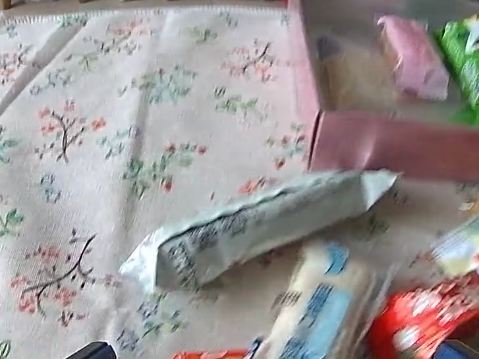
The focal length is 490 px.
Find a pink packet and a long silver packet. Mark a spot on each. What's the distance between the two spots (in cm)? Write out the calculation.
Pink packet: pixel (414, 57), depth ≈ 33.2 cm
Long silver packet: pixel (253, 228), depth ≈ 22.6 cm
Offset in the image plane ≈ 16.8 cm
Depth offset = 33.2 - 22.6 = 10.6 cm
Straight-line distance = √(offset in the image plane² + depth offset²) = √(16.8² + 10.6²) = 19.9 cm
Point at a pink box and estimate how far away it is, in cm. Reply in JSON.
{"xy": [470, 156], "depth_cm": 27.7}
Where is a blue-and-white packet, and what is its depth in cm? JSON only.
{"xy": [319, 331], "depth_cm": 19.1}
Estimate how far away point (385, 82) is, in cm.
32.5
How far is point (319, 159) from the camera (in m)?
0.277
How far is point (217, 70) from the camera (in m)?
0.345
